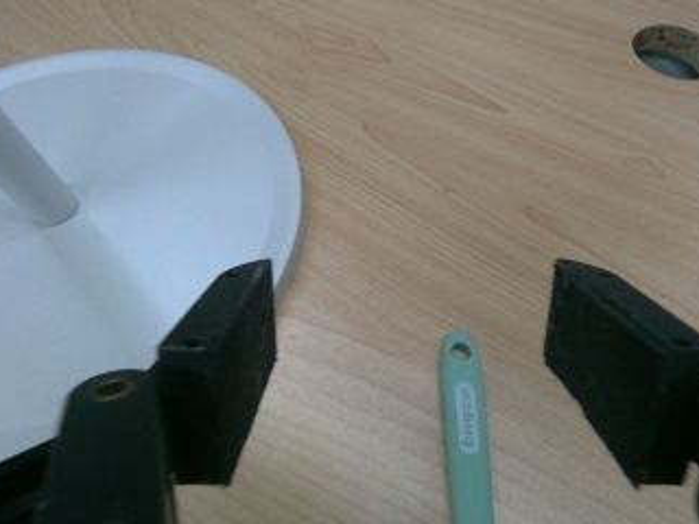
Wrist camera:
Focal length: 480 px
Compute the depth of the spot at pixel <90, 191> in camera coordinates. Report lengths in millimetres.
212 mm.
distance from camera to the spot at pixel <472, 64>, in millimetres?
Estimated at 265 mm.
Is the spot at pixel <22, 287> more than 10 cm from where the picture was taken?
Yes.
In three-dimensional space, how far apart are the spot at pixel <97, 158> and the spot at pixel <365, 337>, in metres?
~0.148 m
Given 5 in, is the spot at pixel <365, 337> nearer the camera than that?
No.
